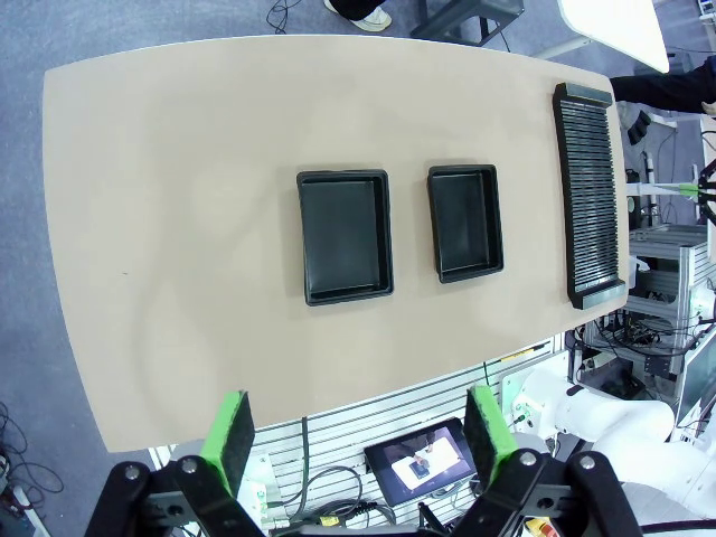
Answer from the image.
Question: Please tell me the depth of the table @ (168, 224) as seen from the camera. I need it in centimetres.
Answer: 51.5 centimeters

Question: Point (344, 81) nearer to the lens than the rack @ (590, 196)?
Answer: Yes

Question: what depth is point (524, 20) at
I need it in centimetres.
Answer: 177.2 centimeters

